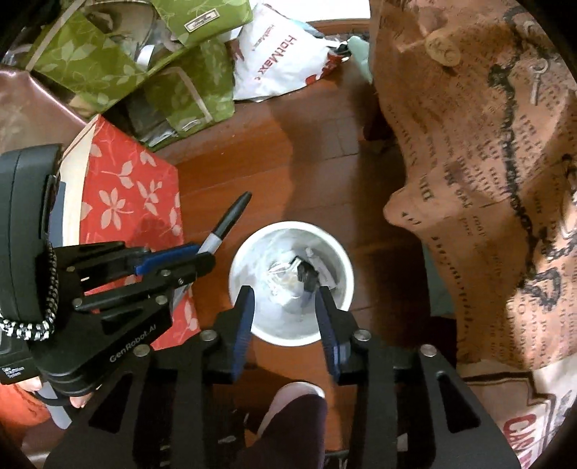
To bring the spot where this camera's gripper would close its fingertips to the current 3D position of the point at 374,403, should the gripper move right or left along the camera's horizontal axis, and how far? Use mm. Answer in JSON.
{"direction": "right", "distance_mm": 24}

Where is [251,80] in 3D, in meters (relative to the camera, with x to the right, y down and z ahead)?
(-0.088, -0.457, 0.521)

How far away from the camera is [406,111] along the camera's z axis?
0.660 ft

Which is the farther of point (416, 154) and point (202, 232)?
point (202, 232)

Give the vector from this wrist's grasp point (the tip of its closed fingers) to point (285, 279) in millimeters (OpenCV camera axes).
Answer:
(6, 51, 350)

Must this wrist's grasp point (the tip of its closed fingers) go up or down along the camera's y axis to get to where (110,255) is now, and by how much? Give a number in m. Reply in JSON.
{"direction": "up", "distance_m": 0.025}

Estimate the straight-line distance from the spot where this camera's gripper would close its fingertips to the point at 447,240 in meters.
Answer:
0.14

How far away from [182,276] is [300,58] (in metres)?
0.63

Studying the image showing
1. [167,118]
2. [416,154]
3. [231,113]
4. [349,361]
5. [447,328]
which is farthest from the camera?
[231,113]

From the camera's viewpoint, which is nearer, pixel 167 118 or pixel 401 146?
pixel 401 146

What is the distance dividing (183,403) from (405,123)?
0.30m

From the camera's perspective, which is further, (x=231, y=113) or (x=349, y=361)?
(x=231, y=113)

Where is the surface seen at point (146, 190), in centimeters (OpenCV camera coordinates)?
(-31.1, -11.2, 43.6)

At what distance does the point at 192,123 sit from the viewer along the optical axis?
22.46 inches

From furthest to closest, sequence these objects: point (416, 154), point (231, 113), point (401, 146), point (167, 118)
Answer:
point (231, 113)
point (167, 118)
point (401, 146)
point (416, 154)

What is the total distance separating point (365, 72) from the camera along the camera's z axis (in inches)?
15.82

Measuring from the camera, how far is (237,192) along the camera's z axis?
55.6cm

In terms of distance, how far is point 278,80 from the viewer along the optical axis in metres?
0.53

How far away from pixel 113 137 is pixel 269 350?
600mm

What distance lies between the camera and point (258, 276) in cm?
44.5

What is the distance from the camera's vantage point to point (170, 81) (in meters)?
0.40

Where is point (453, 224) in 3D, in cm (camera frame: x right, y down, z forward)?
(13.2, -1.1, 13.3)

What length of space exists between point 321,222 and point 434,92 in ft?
1.25

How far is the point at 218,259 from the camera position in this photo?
539mm

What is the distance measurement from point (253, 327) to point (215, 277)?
0.25 metres

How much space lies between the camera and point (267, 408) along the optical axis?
0.46m

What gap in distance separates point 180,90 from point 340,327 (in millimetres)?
619
